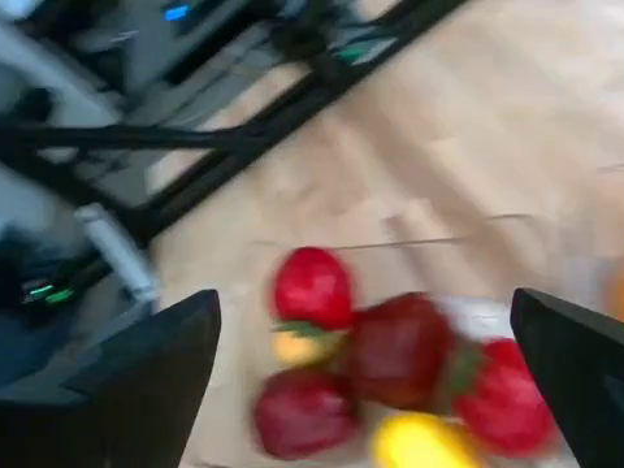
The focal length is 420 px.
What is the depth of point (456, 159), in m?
0.423
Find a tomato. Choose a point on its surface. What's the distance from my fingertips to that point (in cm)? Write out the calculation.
Where the fingertips would meet: pixel (374, 308), depth: about 10.9 cm
Tomato: pixel (313, 285), depth: about 30.1 cm
Ahead = object depth - fingertip depth = 30.1 - 10.9 = 19.2 cm
Right of the fingertips: about -2.4 cm
Down from the fingertips: about 1.6 cm
Straight-line distance = sqrt(ahead^2 + right^2 + down^2) = sqrt(19.2^2 + (-2.4)^2 + 1.6^2) = 19.4 cm
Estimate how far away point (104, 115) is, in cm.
299.4
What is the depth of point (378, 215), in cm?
44.1
